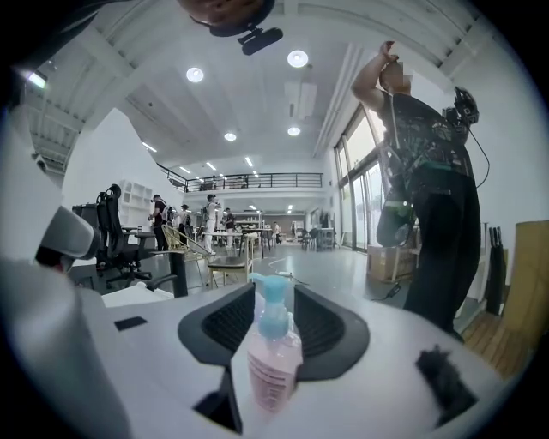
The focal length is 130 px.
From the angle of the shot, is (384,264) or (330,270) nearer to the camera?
(384,264)

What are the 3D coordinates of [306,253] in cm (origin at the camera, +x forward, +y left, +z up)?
(378.5, -91.1, -97.6)

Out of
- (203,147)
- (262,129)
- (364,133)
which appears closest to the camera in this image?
(364,133)

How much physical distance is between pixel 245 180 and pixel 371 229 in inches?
225.91

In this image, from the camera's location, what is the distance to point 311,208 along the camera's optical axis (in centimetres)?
626.3

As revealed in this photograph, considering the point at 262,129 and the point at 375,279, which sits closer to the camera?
the point at 375,279

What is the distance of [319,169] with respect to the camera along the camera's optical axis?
6.06 metres

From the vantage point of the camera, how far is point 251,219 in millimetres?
6223

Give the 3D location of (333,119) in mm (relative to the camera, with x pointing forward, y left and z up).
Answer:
(3695, -2029, 3647)

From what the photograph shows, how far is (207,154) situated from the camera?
21.189 ft

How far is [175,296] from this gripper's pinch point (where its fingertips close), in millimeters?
339

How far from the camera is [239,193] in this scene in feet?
19.80

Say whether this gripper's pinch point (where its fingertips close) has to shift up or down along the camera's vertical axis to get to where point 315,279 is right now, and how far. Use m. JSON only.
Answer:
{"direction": "down", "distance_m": 0.787}

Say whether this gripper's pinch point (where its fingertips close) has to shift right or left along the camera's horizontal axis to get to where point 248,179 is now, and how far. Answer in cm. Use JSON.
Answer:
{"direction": "left", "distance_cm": 145.2}

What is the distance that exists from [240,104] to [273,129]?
1780 mm

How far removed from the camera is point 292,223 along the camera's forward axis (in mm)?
6235

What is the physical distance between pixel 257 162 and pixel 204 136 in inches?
122.91

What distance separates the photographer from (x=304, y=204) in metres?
6.33

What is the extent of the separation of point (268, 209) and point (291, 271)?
4.77m

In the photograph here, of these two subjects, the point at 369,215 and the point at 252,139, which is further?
the point at 252,139

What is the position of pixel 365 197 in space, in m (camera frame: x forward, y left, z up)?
(3.188, -2.518, 0.667)

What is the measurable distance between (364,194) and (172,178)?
335.35 inches

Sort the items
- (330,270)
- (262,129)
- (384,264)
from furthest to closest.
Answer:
(262,129) → (330,270) → (384,264)

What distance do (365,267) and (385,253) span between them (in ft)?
2.73

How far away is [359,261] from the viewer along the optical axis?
246.7cm

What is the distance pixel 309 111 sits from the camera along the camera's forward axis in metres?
3.85

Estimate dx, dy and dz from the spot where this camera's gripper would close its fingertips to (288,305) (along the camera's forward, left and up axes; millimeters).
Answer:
(995, -122, -755)
